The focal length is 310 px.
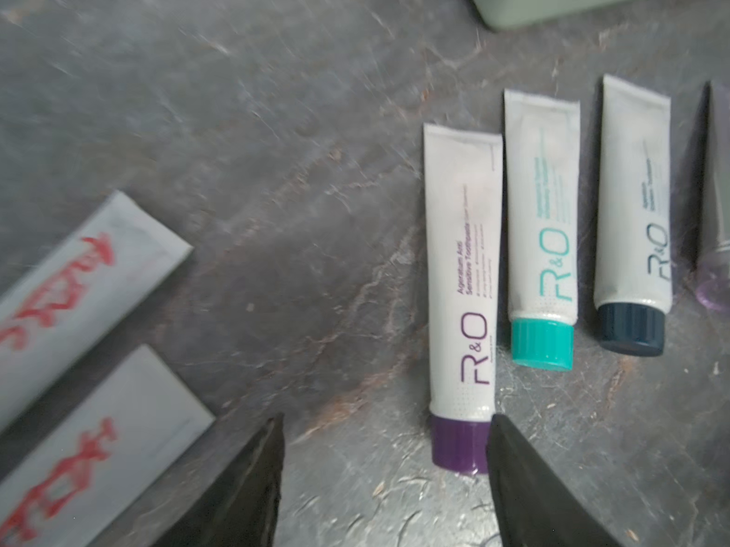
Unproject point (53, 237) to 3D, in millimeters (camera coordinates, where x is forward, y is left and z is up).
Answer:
(165, 157, 17)

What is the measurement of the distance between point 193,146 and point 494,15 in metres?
0.20

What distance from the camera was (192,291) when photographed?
16.1 cm

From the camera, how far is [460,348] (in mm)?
136

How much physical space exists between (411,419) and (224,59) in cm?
21.7

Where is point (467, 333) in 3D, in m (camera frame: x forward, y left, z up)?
(0.137, -0.046, -0.025)

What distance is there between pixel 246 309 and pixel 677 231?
254 millimetres

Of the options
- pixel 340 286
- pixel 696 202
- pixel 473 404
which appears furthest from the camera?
pixel 696 202

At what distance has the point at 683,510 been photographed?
0.15 meters

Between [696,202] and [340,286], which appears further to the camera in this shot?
[696,202]

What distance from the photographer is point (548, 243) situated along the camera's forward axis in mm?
148

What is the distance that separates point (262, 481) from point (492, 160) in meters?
0.17

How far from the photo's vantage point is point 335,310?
0.16m

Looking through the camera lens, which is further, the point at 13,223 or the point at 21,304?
the point at 13,223

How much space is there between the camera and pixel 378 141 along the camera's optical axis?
0.18m

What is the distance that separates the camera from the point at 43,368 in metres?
0.14

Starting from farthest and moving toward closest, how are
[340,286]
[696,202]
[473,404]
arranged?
[696,202] > [340,286] > [473,404]

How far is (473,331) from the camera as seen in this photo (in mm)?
137

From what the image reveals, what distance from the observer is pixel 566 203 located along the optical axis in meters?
0.16

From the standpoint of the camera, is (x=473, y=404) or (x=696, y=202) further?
(x=696, y=202)

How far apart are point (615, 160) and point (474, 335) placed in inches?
5.31

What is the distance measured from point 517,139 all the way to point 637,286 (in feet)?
0.31

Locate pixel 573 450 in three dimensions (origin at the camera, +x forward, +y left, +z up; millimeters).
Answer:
(155, -106, -84)
